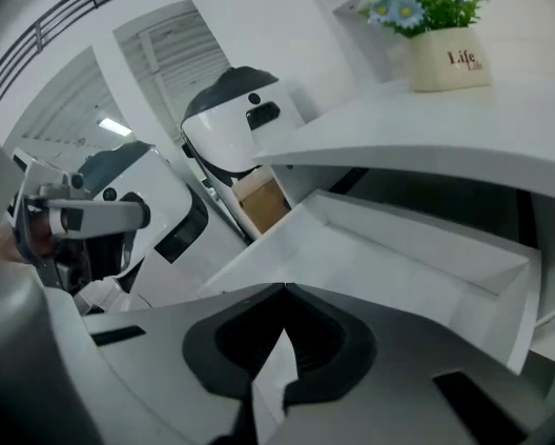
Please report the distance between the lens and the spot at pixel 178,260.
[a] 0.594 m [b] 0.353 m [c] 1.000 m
[a]
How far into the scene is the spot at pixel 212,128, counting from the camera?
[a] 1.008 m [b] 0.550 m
[b]
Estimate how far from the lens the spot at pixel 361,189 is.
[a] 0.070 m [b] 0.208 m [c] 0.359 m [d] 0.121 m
[c]
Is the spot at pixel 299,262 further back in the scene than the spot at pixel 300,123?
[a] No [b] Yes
[a]
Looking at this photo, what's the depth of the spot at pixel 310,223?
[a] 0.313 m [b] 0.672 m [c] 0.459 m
[a]
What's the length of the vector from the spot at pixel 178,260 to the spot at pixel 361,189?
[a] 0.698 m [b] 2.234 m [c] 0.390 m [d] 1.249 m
[a]
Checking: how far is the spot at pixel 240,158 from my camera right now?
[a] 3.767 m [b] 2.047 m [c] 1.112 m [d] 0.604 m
[d]
